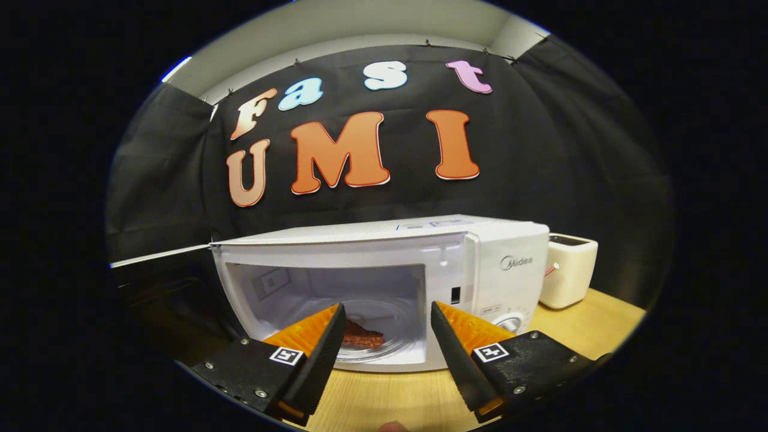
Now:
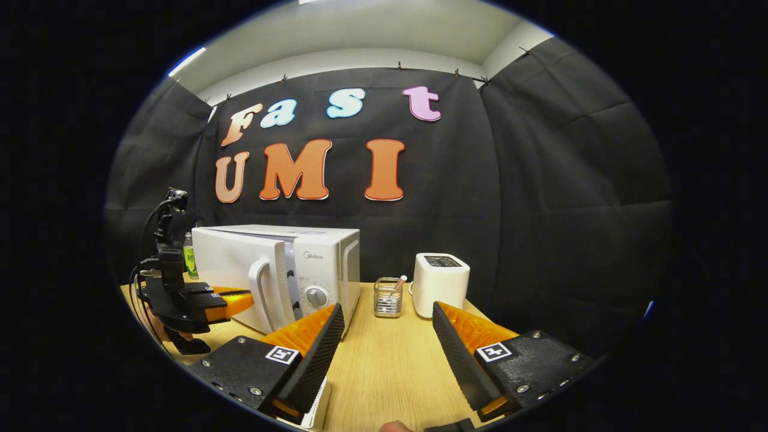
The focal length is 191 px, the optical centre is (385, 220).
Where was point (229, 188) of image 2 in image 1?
[248, 188]
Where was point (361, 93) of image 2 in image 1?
[400, 66]
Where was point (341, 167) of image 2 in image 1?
[397, 143]
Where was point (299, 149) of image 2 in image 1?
[339, 126]
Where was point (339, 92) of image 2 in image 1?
[372, 65]
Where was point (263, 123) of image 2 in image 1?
[282, 106]
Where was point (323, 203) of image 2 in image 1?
[382, 190]
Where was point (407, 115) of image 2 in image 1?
[460, 87]
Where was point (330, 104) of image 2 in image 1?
[366, 77]
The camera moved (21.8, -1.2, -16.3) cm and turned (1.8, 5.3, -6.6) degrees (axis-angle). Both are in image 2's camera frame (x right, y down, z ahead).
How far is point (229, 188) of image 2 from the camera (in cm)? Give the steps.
Match in image 1: (248, 188)
Lens distortion: too large to triangulate
Depth ≈ 73.3 cm
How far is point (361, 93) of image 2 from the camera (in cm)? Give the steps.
Match in image 1: (400, 66)
Lens distortion: too large to triangulate
Depth ≈ 76.1 cm
